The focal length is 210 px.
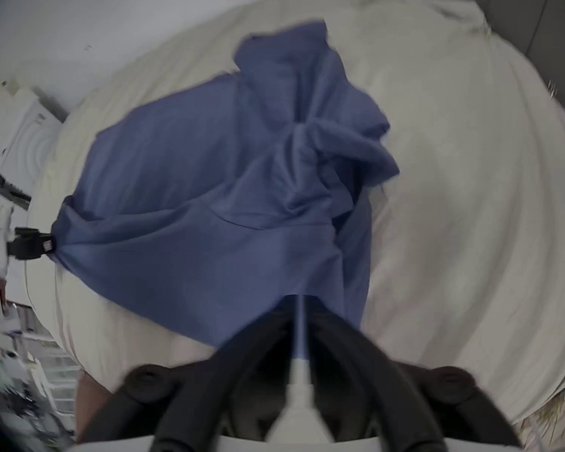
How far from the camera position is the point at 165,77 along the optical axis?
0.34 m

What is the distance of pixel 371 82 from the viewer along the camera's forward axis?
19.2cm

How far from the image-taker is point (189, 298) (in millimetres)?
198

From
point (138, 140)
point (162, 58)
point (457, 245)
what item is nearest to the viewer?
point (457, 245)

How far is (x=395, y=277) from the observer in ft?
0.48

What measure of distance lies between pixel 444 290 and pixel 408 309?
0.03m

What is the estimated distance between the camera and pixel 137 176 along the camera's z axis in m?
0.26

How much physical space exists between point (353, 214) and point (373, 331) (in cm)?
9.5

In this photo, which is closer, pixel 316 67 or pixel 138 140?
pixel 316 67

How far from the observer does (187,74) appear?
31.3cm

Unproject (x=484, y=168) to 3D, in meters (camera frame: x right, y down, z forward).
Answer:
(0.192, -0.050, 0.135)

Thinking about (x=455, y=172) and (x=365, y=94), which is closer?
(x=455, y=172)

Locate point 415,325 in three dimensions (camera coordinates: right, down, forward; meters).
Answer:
(0.101, 0.080, 0.133)

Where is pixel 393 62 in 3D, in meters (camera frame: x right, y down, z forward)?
(0.139, -0.208, 0.191)

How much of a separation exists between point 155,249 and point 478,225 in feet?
1.07

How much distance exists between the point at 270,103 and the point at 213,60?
0.785ft

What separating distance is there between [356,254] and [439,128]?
155mm

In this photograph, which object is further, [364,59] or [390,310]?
[364,59]

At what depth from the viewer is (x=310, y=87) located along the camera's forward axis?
7.54 inches

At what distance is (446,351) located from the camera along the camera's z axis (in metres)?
0.12

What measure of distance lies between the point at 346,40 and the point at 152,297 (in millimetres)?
437

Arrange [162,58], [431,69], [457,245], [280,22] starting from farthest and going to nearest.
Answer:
[162,58] > [280,22] > [431,69] > [457,245]

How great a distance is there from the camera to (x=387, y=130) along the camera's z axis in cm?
16.7
